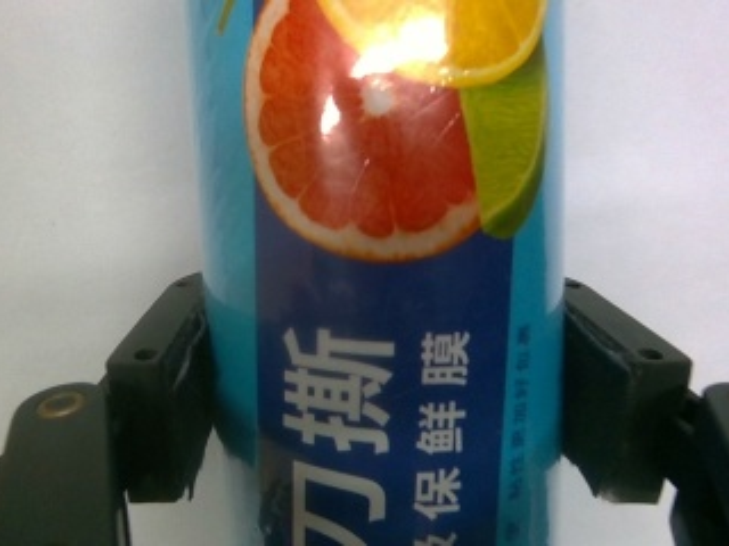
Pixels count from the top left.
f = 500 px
What's the z-distance of pixel (297, 367) from the camera?
=> 6.2 cm
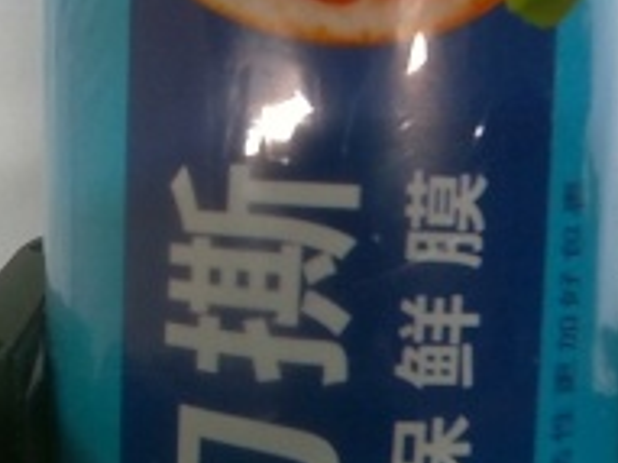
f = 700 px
What's the z-distance of the tube at pixel (328, 166) from the camera?
=> 5.9 cm
